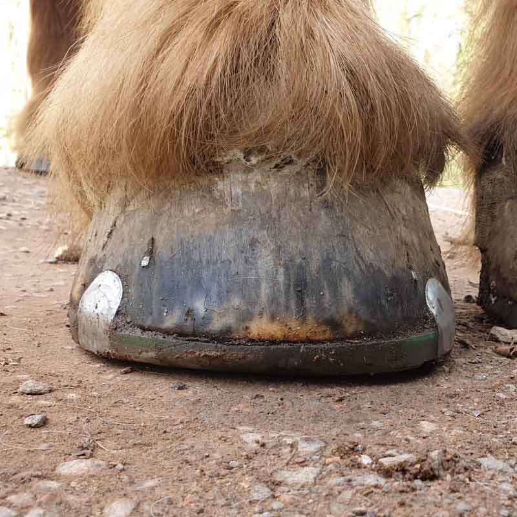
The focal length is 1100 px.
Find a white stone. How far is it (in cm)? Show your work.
Position in the image: (81, 467)
Edge pixels: (55, 470), (106, 464)
Size in the image = sqrt((106 - 55)**2 + (470 - 464)**2) = 51 px
Real size ~ 2.2 cm
Distance from the camera = focal length * real size / size in the image = 1100 * 2.2 / 51 = 47.5 cm
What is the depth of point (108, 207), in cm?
61.9
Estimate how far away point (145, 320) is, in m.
0.577
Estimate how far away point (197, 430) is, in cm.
51.0
